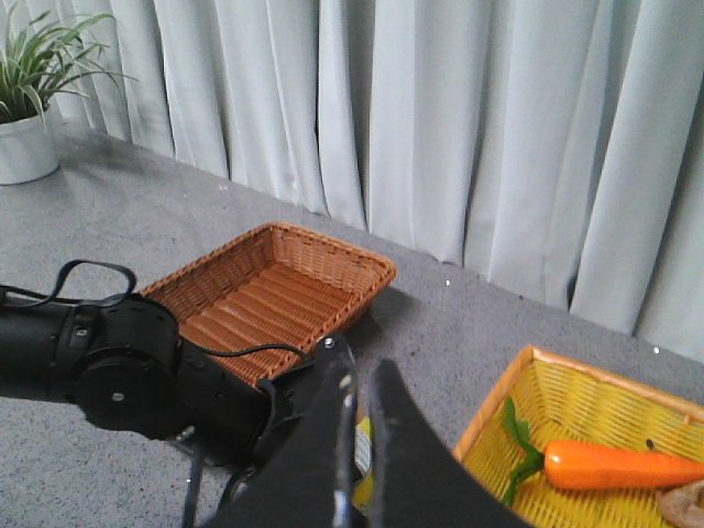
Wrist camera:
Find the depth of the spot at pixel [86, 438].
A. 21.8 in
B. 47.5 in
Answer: A.
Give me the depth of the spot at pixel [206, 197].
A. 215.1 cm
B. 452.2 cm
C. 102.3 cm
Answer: C.
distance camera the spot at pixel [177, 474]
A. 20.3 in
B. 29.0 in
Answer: A.
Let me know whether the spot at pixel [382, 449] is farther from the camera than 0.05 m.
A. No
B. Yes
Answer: B.
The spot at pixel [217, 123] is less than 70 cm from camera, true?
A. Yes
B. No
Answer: B.
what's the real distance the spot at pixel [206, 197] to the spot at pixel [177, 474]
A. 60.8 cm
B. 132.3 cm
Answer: A.
